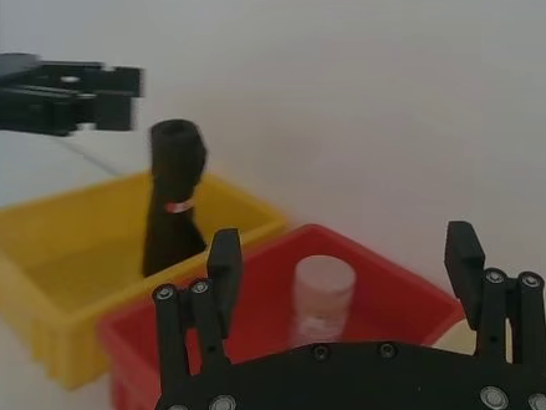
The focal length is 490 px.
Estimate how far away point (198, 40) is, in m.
0.57
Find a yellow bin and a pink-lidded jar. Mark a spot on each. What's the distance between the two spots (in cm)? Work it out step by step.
Yellow bin: pixel (57, 258), depth ~ 48.7 cm
Pink-lidded jar: pixel (323, 277), depth ~ 40.2 cm
Gap across the image ~ 26.7 cm
Depth gap = 48.7 - 40.2 = 8.5 cm
Total distance = sqrt(gap across the image**2 + depth gap**2) = sqrt(26.7**2 + 8.5**2) = 28.0 cm
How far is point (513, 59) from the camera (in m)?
0.38
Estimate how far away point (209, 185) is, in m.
0.56
